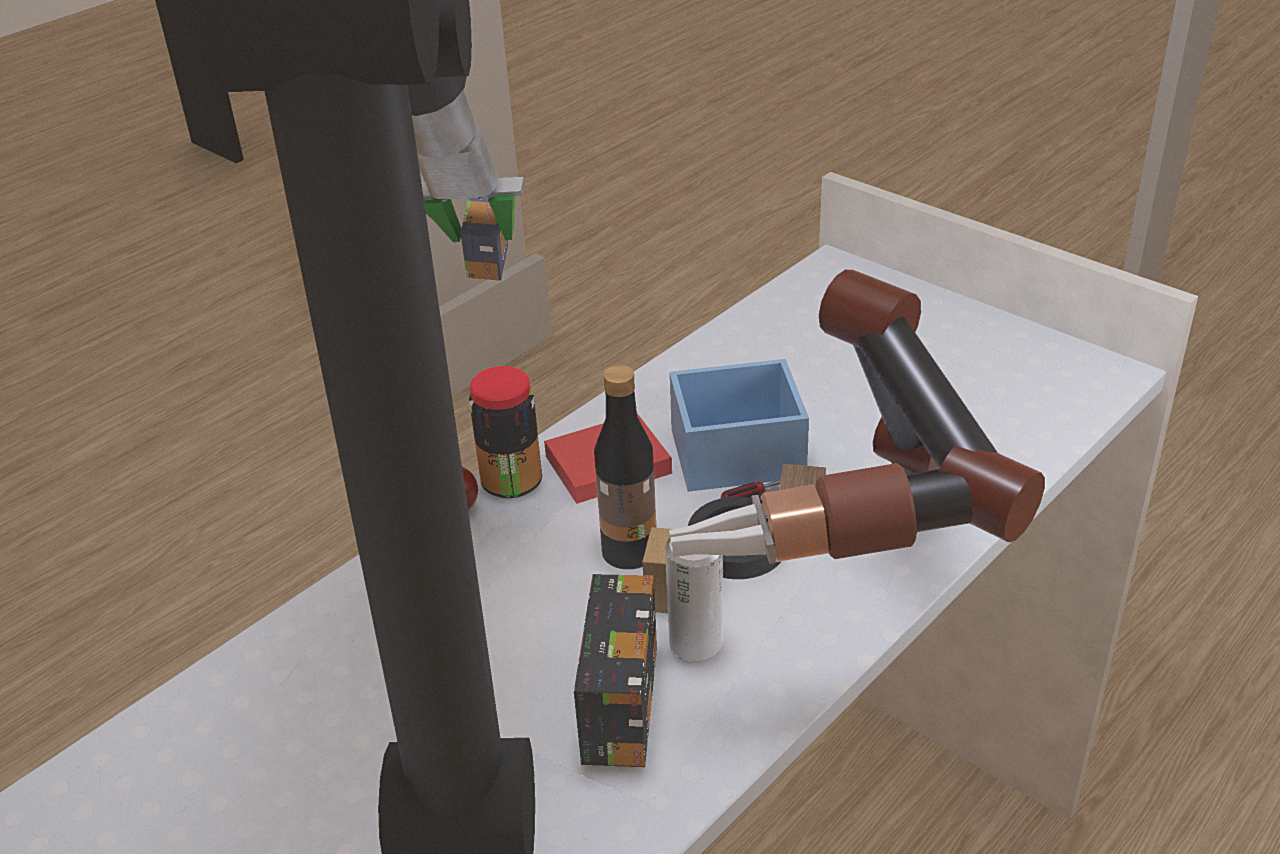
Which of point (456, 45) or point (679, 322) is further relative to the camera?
point (679, 322)

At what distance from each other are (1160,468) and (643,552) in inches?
72.51

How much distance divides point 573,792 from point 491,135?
7.882 feet

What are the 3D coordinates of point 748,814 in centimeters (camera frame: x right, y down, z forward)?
(17.8, 63.5, 226.2)

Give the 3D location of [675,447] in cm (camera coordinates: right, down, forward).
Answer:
(4.2, 2.4, 162.2)

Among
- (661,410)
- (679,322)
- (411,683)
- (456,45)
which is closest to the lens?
(411,683)

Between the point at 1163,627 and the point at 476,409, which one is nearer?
the point at 476,409

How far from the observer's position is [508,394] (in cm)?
148.0

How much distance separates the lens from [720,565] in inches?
50.74

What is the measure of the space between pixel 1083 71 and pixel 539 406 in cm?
247.6

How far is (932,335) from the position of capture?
178.9cm

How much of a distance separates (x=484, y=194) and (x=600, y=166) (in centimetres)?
300.8

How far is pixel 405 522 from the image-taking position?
82.6 centimetres

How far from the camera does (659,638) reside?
137.6cm

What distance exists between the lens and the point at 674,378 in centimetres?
158.9

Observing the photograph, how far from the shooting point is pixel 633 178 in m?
4.098

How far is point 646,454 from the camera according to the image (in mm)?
1383

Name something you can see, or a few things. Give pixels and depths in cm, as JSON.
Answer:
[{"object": "box", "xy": [616, 671], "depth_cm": 121.0}, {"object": "can", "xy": [694, 605], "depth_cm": 129.7}]
